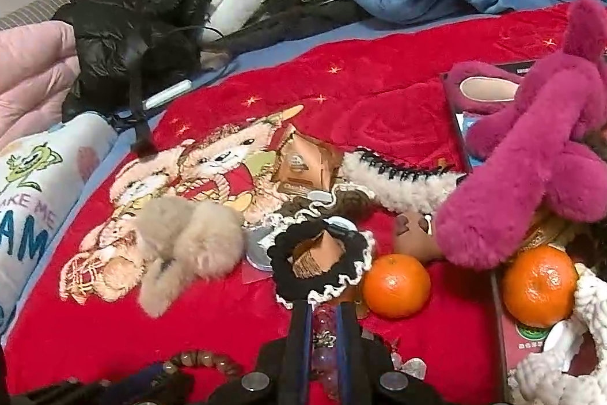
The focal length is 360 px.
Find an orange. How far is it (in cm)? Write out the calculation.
Pixel: (397, 286)
Edge pixels: (388, 320), (405, 254)
Apparent size = √((405 - 388)² + (320 - 254)²) = 68 px
Physical size ≈ 3.7 cm
Depth = focal length × physical size / apparent size = 360 × 3.7 / 68 = 19.6 cm
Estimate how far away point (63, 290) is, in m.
0.313
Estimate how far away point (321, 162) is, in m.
0.293
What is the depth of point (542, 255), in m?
0.146
